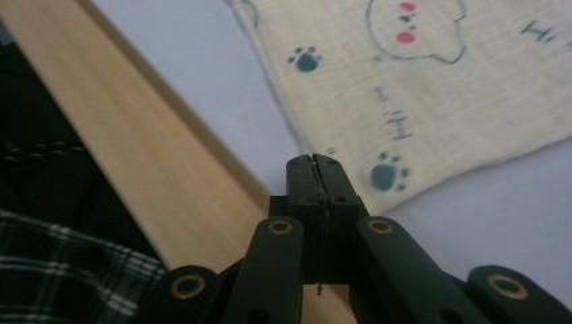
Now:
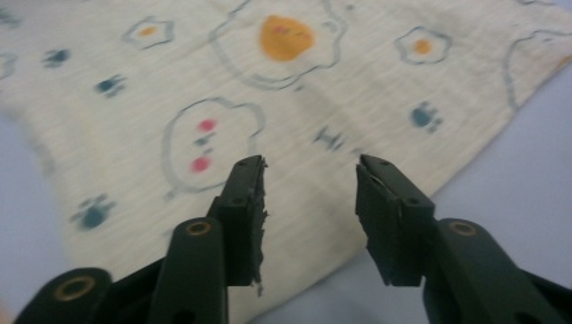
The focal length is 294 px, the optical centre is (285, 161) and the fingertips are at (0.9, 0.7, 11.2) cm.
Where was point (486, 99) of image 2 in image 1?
out of view
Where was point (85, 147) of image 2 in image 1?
[289, 8]
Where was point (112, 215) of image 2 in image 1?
[323, 65]
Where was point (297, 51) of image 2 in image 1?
out of view
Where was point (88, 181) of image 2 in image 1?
[295, 35]
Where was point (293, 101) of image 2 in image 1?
out of view
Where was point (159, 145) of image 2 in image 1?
[362, 16]
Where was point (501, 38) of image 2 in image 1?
out of view
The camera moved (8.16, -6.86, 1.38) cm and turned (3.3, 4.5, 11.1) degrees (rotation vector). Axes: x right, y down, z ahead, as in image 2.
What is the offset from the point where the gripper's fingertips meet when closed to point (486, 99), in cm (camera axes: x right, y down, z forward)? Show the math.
In image 1: out of view, so can't triangulate
Depth ≈ 15.7 cm
Right of the camera = (x − centre x) × depth ÷ focal length = (486 − 285) × 15.7 ÷ 294 = 10.7 cm
Down from the camera = (y − centre y) × depth ÷ focal length = (99 − 161) × 15.7 ÷ 294 = -3.3 cm
From the fingertips = (right, down, depth) − fingertips = (10.7, -3.3, 15.7) − (0.9, 0.7, 11.2) = (9.8, -4.0, 4.5) cm
Would closing now pinch that exact spot? no
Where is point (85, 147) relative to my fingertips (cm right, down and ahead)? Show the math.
In image 1: (289, 8)
Lens distortion: small
Without the rotation = (289, 8) rotated by (-3.3, -4.5, -11.1) degrees = (239, 32)
Disparity in x = 239 − 85 = 154 px
Pixels from centre = 239 − 285 = -46 px
Depth = (focal length × move right − pixels from centre × move ahead) ÷ disparity = (294 × 8.16 − (-46) × 1.38) ÷ 154 = (2399.04 − (-63.48)) ÷ 154 = 2462.52 ÷ 154 = 16.0 cm
Right of the camera = (x − centre x) × depth ÷ focal length = (85 − 285) × 16.0 ÷ 294 = -10.9 cm
Down from the camera = (y − centre y) × depth ÷ focal length = (147 − 161) × 16.0 ÷ 294 = -0.8 cm
From the fingertips = (right, down, depth) − fingertips = (-10.9, -0.8, 16.0) − (0.9, 0.7, 11.2) = (-11.8, -1.5, 4.8) cm
Would closing now pinch that exact spot? no
